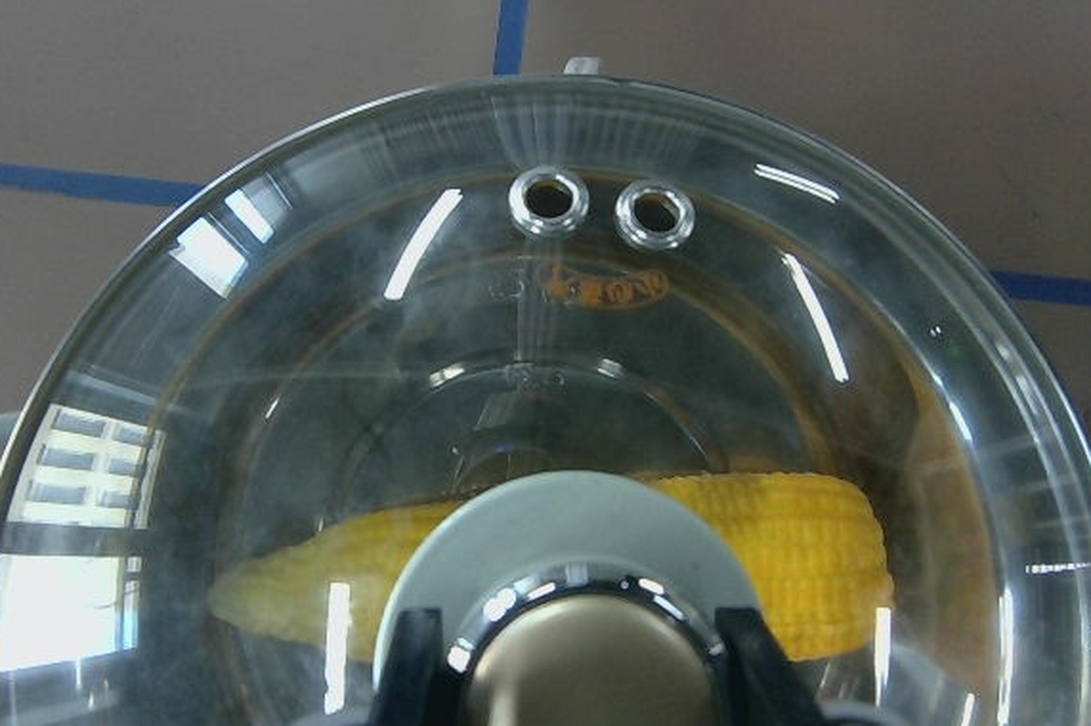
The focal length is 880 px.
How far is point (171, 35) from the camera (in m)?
0.333
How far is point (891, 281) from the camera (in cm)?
19.9
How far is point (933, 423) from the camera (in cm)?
20.3
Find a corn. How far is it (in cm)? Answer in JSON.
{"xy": [801, 532], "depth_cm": 22.0}
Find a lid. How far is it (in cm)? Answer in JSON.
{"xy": [287, 476], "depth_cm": 21.8}
